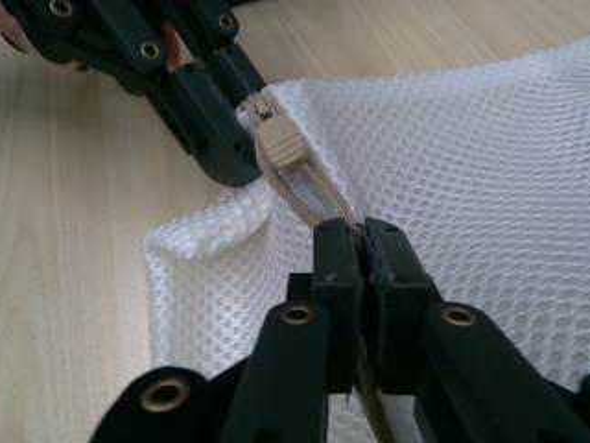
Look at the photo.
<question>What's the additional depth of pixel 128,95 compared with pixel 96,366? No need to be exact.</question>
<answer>Approximately 8 centimetres.</answer>
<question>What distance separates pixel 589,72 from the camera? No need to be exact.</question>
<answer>It's roughly 19 centimetres from the lens.</answer>
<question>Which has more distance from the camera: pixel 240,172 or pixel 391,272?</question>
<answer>pixel 240,172</answer>
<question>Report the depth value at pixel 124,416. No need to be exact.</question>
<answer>5 centimetres or so.</answer>
